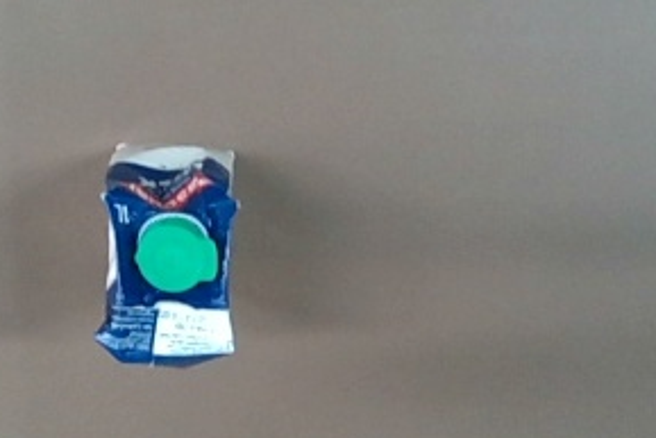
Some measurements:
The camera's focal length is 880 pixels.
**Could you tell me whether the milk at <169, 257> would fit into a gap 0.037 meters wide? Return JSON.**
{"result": false}

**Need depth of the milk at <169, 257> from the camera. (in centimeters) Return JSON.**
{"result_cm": 37.6}

